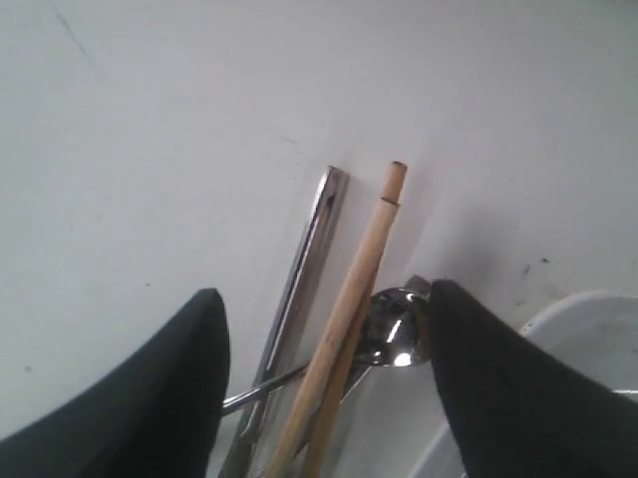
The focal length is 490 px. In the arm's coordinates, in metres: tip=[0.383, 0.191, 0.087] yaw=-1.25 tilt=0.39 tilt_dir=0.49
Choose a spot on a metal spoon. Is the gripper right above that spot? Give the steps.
Metal spoon: at (396, 332)
Spot straight below the gripper: (326, 300)
Error right in the picture ≈ 0.027 m
Error up in the picture ≈ -0.009 m
Picture right, in the arm's axes = (cos(yaw), sin(yaw)) = (cos(-1.25), sin(-1.25)) = (0.315, -0.949)
Picture up, in the arm's axes = (-sin(yaw), cos(yaw)) = (0.949, 0.315)
Move = error right × picture right + error up × picture up = 0.027 × (0.315, -0.949) + (-0.009) × (0.949, 0.315) = (0.000, -0.028) m
Goal = tip + move = (0.383, 0.191) + (0.000, -0.028) = (0.383, 0.163) m
Length of the move = √(0.000² + (-0.028)²) = 0.028 m
Lined up (within 0.02 m)? 0.028 ≥ 0.02, so no
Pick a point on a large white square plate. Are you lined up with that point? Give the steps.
Large white square plate: at (583, 323)
Spot straight below the gripper: (326, 300)
Error right in the picture ≈ 0.097 m
Error up in the picture ≈ -0.005 m
Picture right, in the arm's axes = (cos(yaw), sin(yaw)) = (cos(-1.25), sin(-1.25)) = (0.315, -0.949)
Picture up, in the arm's axes = (-sin(yaw), cos(yaw)) = (0.949, 0.315)
Move = error right × picture right + error up × picture up = 0.097 × (0.315, -0.949) + (-0.005) × (0.949, 0.315) = (0.026, -0.094) m
Goal = tip + move = (0.383, 0.191) + (0.026, -0.094) = (0.409, 0.097) m
Length of the move = √(0.026² + (-0.094)²) = 0.098 m
Lined up (within 0.02 m)? 0.098 ≥ 0.02, so no
